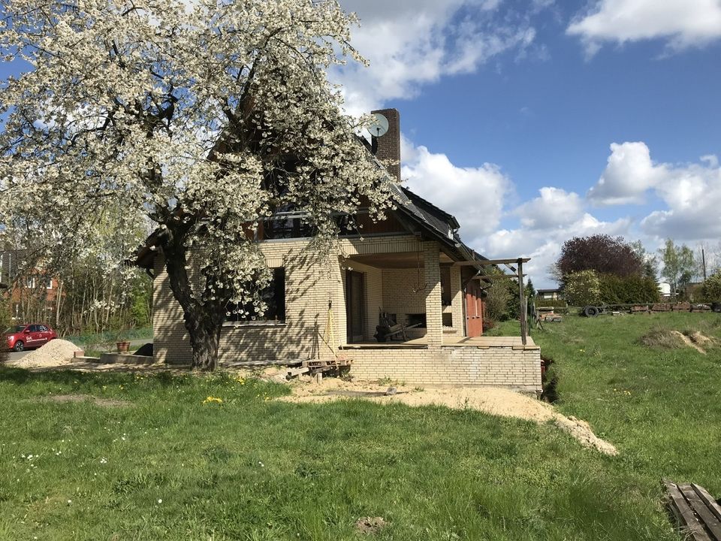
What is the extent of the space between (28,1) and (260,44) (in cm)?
424

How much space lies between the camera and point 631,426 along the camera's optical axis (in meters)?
9.30

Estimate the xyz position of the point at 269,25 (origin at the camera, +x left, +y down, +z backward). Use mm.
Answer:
(1797, -4828, -10773)

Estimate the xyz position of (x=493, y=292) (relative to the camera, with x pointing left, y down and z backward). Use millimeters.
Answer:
(-8352, 1388, -34281)

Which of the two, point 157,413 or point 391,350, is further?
point 391,350

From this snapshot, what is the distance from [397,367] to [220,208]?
238 inches

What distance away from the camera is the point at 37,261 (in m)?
11.4

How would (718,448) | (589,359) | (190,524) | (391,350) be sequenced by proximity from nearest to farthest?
(190,524) < (718,448) < (391,350) < (589,359)

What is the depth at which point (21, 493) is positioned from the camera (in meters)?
4.73

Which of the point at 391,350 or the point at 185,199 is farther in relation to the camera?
the point at 391,350

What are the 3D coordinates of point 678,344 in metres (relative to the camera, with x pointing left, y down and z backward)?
(-11.70, 2.72, -20.12)

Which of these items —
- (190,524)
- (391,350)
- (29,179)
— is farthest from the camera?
(391,350)

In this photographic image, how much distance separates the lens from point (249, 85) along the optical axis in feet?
38.4

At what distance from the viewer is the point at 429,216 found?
55.7 ft

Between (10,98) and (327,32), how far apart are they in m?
6.11

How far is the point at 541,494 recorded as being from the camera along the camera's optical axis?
5.05 meters

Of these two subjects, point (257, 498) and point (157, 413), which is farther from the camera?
point (157, 413)

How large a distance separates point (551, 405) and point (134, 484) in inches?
335

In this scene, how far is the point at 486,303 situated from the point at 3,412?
29.2m

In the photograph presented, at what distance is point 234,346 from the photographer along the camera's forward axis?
15.4 metres

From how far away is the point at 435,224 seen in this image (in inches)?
637

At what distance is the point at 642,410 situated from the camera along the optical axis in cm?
1059

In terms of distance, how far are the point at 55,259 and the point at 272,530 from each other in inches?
367
